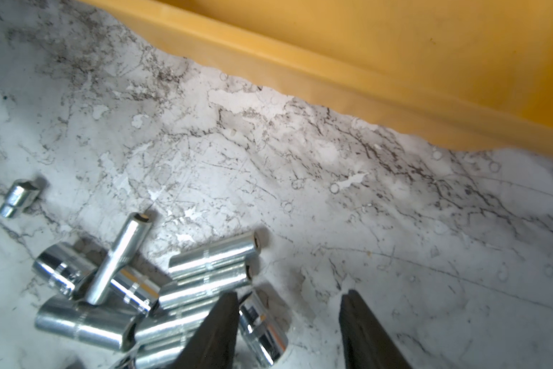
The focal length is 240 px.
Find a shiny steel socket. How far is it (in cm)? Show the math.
Pixel: (232, 250)
Edges: (169, 270), (257, 242)
Span in the image = √((257 - 169)² + (270 - 242)²) = 92 px
Real span ≈ 4.8 cm
Depth = focal length · real span / span in the image = 240 · 4.8 / 92 = 12.5 cm
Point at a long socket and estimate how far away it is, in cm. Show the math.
Pixel: (203, 286)
Edges: (159, 299), (250, 273)
Span in the image = √((250 - 159)² + (299 - 273)²) = 95 px
Real span ≈ 4.9 cm
Depth = focal length · real span / span in the image = 240 · 4.9 / 95 = 12.4 cm
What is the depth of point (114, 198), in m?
0.140
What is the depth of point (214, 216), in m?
0.135
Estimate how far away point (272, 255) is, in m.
0.131
